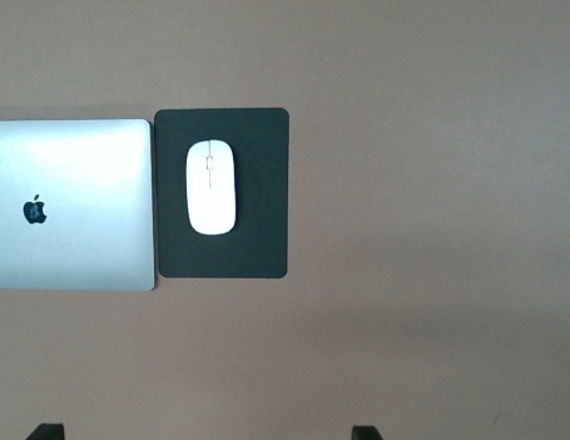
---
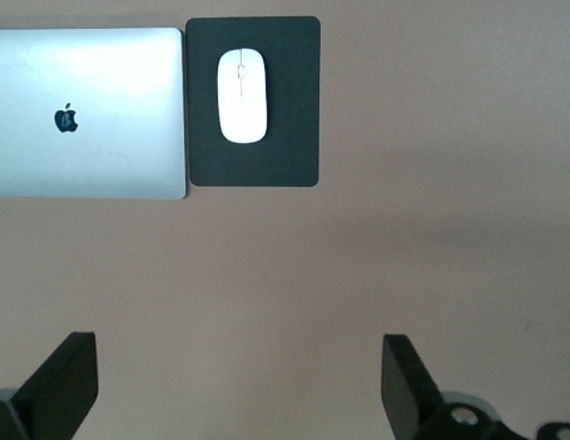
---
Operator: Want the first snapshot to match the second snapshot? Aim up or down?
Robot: down
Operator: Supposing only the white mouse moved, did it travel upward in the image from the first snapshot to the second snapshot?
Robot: yes
